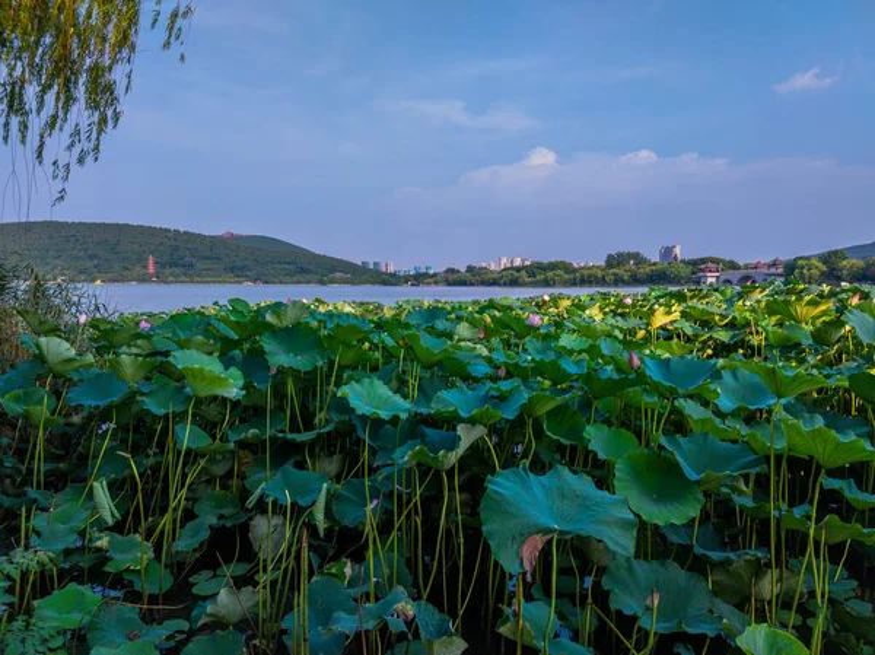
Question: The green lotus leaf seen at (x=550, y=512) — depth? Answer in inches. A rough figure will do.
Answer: Roughly 95 in from the viewpoint.

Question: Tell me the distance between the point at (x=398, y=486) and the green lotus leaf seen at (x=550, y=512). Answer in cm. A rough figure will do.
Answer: ~57 cm

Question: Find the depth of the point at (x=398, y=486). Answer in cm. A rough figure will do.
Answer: Roughly 268 cm.

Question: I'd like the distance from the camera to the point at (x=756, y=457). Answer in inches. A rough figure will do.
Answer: About 100 in from the camera.

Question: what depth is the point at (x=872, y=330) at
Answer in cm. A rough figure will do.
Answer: About 286 cm from the camera.

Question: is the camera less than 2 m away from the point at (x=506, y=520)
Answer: No.

